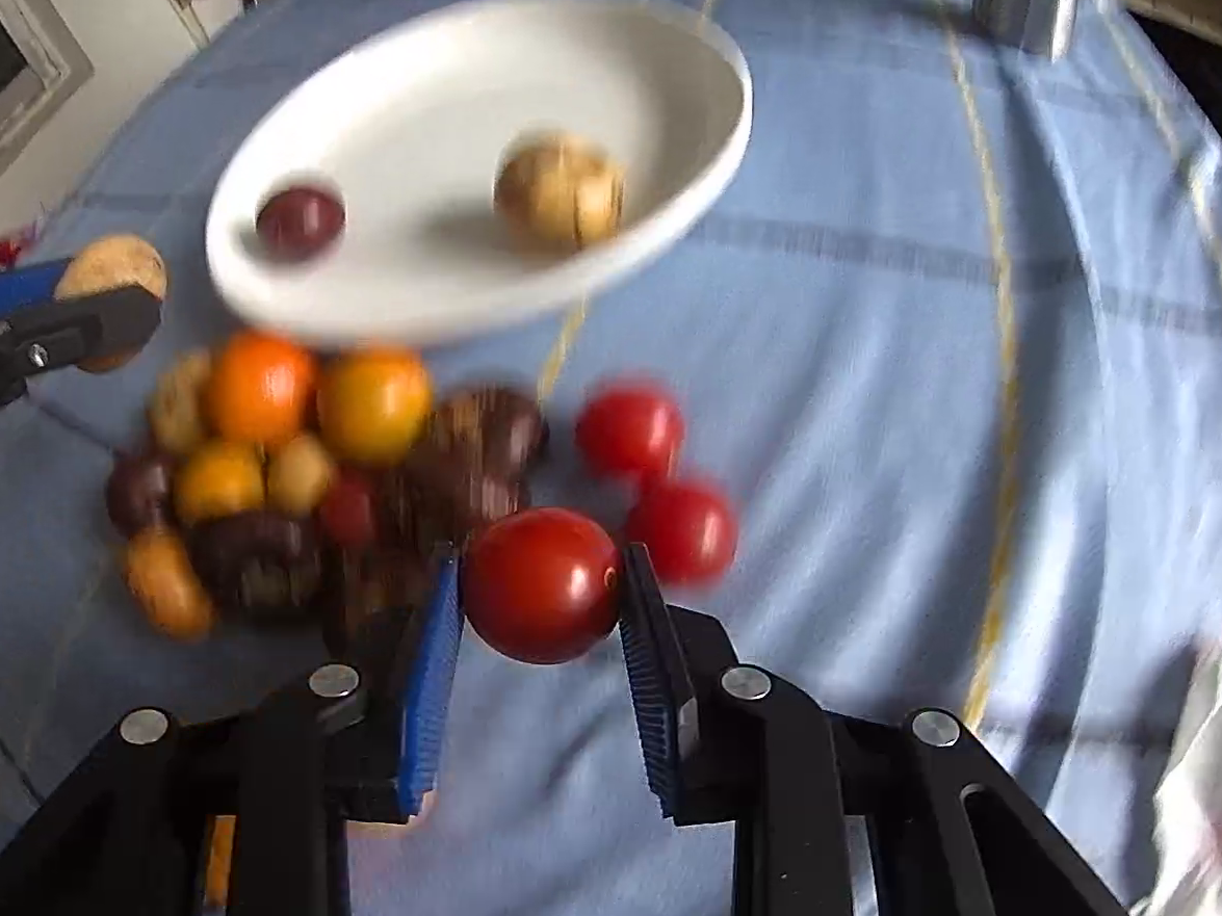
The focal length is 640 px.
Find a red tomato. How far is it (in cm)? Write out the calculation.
Pixel: (541, 575)
Edge pixels: (539, 508), (539, 662)
Size in the image = 662 − 508 = 154 px
Real size ≈ 2.8 cm
Distance = focal length × real size ÷ size in the image = 640 × 2.8 ÷ 154 = 11.6 cm
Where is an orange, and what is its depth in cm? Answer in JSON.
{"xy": [258, 392], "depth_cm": 20.2}
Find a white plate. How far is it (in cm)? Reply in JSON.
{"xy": [409, 125], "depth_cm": 32.2}
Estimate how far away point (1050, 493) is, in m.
0.142
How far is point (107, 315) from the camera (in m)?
0.143
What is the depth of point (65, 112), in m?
0.991
